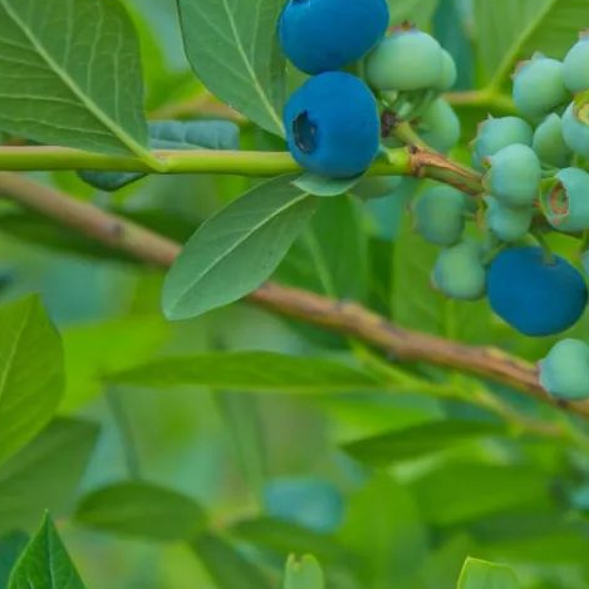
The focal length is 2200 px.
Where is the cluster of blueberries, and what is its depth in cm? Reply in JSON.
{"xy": [575, 199], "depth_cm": 30.5}
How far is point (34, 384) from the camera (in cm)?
35.8
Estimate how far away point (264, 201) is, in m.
0.31
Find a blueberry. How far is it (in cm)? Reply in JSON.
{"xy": [332, 21], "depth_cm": 30.5}
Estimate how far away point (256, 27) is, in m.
0.32
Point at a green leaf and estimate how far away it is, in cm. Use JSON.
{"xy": [245, 372], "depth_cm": 37.7}
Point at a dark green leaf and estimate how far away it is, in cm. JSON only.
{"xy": [28, 39], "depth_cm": 30.0}
